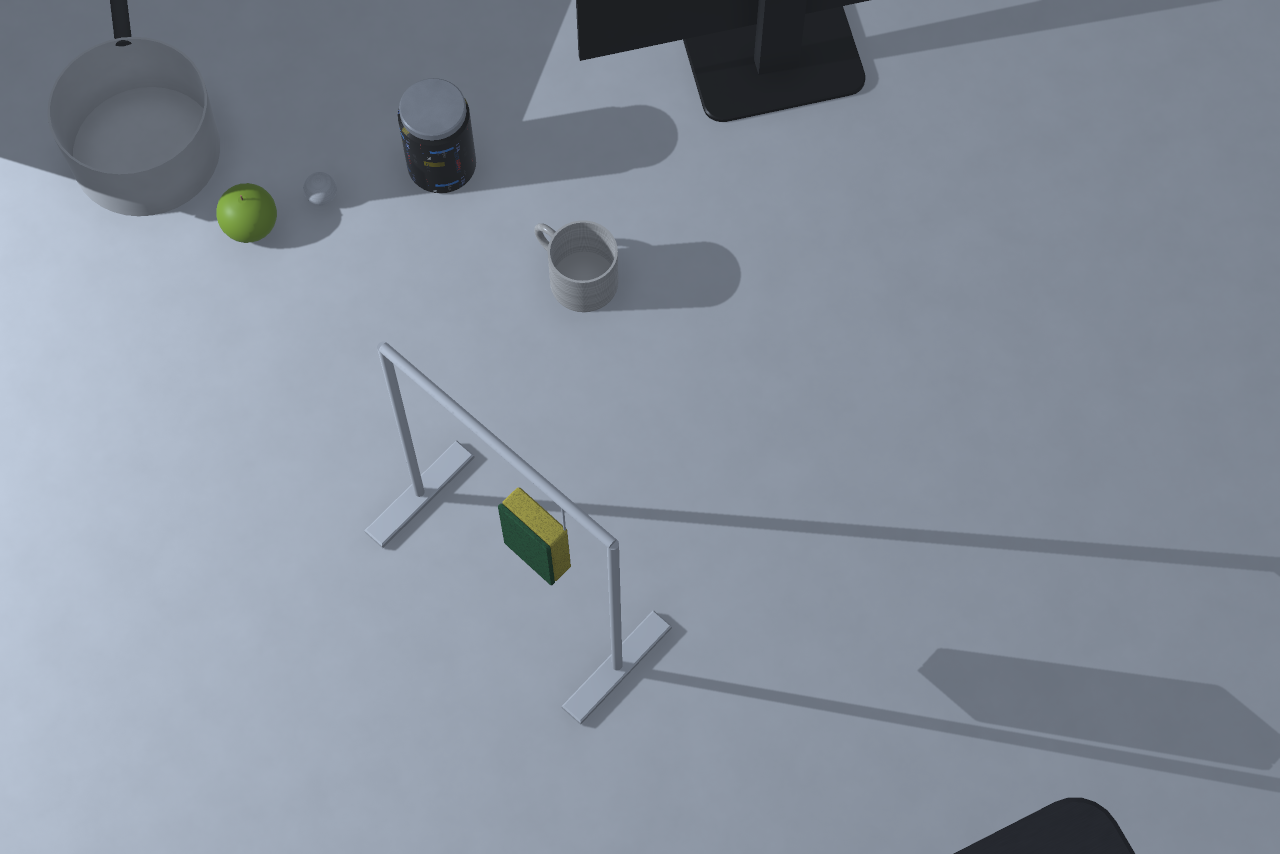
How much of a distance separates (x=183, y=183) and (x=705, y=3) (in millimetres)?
700

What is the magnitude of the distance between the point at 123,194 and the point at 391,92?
1.242 feet

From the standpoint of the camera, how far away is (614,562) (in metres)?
2.30

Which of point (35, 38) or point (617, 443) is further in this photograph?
point (35, 38)

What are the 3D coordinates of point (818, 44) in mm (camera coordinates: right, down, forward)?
(237, -507, 2986)

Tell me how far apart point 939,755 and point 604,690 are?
0.40m

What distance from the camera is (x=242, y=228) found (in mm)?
2830

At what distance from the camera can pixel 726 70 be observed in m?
2.97

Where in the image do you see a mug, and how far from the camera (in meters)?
(581,264), 2.865 meters

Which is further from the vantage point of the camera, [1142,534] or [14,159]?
[14,159]

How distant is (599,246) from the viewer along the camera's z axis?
2848 millimetres

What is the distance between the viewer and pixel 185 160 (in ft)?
9.27

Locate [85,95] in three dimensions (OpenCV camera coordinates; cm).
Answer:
(-71.9, -43.0, 292.0)

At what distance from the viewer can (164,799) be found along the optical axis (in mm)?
2600

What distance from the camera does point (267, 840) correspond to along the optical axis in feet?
8.47

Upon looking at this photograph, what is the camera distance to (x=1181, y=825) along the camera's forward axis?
258.7cm

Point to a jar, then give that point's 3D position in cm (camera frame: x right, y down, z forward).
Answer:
(437,135), at (-25.0, -36.0, 277.7)

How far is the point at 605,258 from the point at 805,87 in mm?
362
